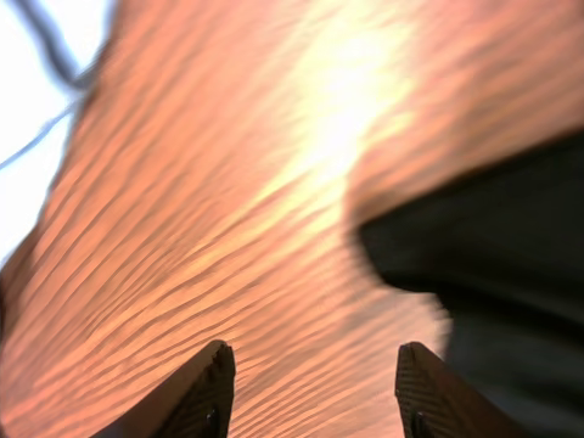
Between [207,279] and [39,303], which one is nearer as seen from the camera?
[207,279]

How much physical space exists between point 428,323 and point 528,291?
0.04 m

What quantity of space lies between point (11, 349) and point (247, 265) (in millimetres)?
190

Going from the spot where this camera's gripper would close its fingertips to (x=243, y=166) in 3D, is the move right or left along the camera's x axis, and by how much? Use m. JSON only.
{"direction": "left", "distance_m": 0.026}

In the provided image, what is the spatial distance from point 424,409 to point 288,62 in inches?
5.22

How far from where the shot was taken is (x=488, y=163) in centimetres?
14.7

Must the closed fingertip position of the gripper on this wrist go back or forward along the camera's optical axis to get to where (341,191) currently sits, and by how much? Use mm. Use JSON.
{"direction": "forward", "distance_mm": 73}

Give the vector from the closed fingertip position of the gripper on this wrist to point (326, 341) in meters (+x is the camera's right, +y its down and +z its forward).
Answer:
(0.012, 0.026, 0.099)

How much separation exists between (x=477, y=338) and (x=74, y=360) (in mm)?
236

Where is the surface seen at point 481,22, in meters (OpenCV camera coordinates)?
(0.066, -0.069, 0.134)

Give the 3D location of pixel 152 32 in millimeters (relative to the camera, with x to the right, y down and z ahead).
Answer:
(-59, -80, 171)

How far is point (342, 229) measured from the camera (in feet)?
0.57

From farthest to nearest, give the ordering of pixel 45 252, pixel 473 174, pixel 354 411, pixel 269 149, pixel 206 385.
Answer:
1. pixel 45 252
2. pixel 354 411
3. pixel 269 149
4. pixel 473 174
5. pixel 206 385

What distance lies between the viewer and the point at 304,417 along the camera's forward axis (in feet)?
0.70

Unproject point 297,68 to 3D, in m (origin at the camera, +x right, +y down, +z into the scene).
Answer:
(0.002, -0.060, 0.158)

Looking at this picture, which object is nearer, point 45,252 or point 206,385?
point 206,385

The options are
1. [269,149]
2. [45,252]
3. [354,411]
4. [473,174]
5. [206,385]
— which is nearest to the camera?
[206,385]

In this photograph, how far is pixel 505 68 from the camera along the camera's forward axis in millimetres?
136

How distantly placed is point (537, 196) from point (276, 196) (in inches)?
4.15

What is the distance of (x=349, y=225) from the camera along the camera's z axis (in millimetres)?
171

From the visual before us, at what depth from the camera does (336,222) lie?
0.17 meters

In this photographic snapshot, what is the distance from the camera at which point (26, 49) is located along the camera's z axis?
0.632ft

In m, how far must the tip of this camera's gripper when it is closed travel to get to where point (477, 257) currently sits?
0.10

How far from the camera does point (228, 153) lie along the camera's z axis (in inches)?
7.02

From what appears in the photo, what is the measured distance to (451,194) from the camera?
15.4 centimetres

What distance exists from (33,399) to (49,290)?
0.10 m
